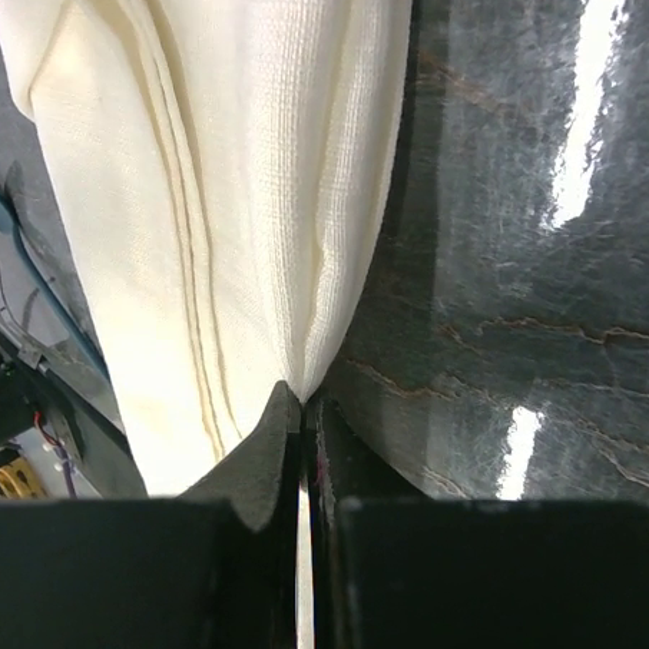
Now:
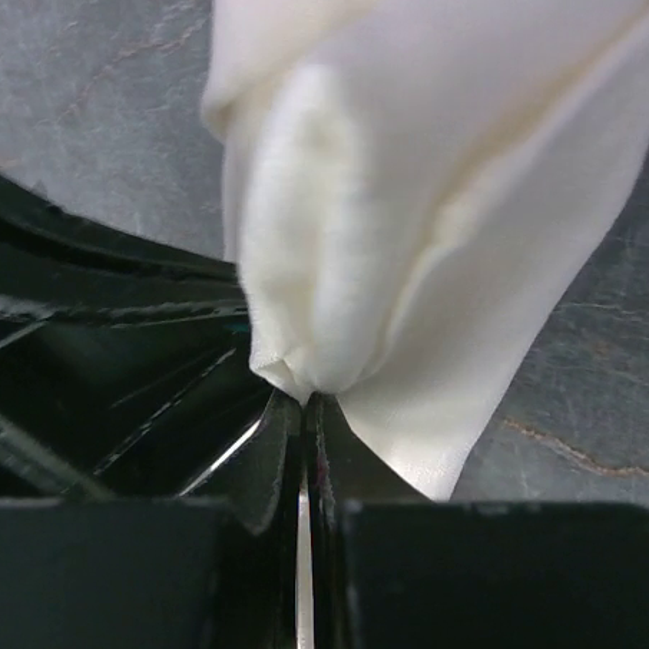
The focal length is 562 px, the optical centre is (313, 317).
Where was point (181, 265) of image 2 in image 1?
moved
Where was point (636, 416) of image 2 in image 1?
[416, 337]
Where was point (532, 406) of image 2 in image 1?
[350, 336]
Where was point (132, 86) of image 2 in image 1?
hidden
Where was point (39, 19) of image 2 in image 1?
out of view
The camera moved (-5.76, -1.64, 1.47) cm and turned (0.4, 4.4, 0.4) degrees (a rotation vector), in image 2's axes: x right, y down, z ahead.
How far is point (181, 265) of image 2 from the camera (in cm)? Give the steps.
Same point in image 1: it moved, so can't triangulate
Depth ≈ 13.5 cm
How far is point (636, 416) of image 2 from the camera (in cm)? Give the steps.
Same point in image 1: (416, 337)
Lens distortion: small
Without the rotation = (416, 337) rotated by (-0.4, -4.4, -0.4) degrees = (372, 340)
Parallax in x = 372 - 636 = -264 px
Pixels from centre = 372 - 313 = 59 px
Depth = (focal length × move right - pixels from centre × move ahead) / parallax = (562 × (-5.76) - 59 × 1.47) / (-264) = (-3237.12 - 86.73) / (-264) = -3323.85 / (-264) = 12.6 cm
